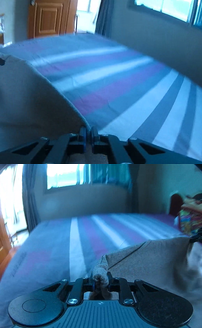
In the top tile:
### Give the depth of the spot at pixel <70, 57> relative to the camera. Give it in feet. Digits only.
1.8

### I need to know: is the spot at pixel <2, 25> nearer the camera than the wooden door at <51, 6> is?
Yes.

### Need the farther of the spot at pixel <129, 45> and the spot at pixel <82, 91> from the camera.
spot at pixel <129, 45>

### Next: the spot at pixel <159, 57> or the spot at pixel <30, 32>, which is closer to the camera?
spot at pixel <159, 57>

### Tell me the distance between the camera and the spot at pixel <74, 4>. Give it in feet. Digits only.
7.1

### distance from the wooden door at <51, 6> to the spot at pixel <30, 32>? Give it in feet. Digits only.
1.8

